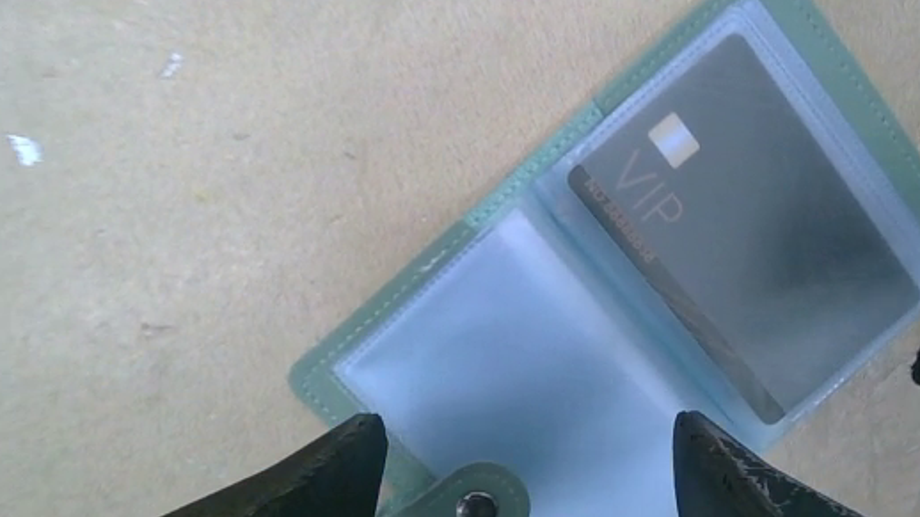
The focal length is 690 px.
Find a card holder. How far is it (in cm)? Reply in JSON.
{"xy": [325, 388], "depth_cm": 17.1}
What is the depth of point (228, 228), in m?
0.161
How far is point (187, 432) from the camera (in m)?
0.167
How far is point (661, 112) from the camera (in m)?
0.172
